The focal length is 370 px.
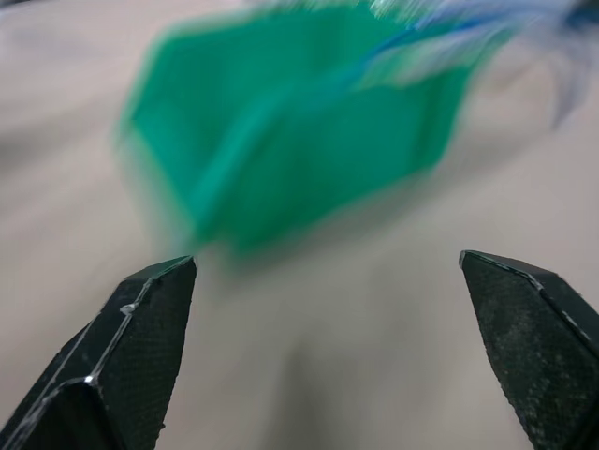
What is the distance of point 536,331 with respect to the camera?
0.07 meters

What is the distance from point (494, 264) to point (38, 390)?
0.09 meters

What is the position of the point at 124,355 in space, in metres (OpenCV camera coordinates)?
(-0.029, 0.022, 0.062)

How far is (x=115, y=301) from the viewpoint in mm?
69

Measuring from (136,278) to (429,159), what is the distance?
0.18 meters

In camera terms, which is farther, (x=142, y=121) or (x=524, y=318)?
(x=142, y=121)

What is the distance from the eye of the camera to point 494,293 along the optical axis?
85 mm

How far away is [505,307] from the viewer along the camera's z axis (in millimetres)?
80

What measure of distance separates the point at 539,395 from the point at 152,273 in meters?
0.08

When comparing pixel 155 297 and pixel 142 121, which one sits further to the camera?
pixel 142 121

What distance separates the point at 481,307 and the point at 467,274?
0.034 feet

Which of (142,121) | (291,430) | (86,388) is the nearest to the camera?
(86,388)

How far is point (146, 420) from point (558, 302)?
0.257ft

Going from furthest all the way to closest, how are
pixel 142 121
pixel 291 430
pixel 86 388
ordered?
pixel 142 121 > pixel 291 430 > pixel 86 388

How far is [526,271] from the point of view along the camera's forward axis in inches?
2.95

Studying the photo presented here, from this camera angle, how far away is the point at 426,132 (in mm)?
191

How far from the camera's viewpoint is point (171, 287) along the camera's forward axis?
8.3 cm

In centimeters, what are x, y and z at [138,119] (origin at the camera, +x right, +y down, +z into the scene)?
(-8.2, -5.6, 19.4)

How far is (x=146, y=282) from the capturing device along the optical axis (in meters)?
0.07

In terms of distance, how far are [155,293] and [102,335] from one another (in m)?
0.01

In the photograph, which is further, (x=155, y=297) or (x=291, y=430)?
(x=291, y=430)

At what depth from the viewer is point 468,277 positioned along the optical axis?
0.323 ft

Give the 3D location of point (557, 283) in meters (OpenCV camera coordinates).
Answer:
(0.051, 0.011, 0.071)
